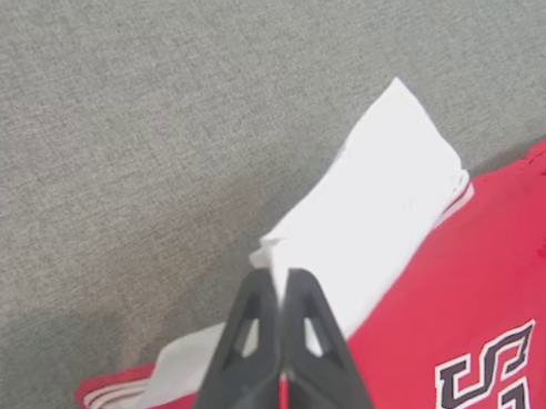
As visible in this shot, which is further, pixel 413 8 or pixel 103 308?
pixel 413 8

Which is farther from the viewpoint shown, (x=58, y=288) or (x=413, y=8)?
(x=413, y=8)

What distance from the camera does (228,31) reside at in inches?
9.98

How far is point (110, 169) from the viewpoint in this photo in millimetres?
214

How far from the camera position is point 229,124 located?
0.238 metres

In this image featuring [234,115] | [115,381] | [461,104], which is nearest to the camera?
[115,381]

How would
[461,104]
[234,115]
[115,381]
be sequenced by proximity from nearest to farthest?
[115,381]
[234,115]
[461,104]

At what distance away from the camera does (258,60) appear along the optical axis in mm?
254

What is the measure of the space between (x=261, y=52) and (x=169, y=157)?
0.071 m

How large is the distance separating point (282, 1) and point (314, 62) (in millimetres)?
36

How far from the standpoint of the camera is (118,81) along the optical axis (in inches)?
8.95

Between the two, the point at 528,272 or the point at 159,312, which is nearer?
the point at 159,312

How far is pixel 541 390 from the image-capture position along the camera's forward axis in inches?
10.07

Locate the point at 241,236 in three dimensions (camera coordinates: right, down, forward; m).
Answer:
(-0.013, 0.014, 0.226)

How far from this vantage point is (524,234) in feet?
0.888

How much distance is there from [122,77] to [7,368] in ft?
0.391

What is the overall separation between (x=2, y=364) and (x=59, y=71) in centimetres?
11.2

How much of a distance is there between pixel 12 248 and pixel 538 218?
0.791 feet

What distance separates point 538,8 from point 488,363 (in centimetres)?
24.0

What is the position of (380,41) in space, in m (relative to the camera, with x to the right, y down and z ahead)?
(0.056, -0.085, 0.286)

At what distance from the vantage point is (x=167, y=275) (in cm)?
21.0

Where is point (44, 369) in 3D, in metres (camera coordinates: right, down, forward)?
(-0.077, 0.057, 0.187)

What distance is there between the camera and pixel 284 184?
0.240 metres
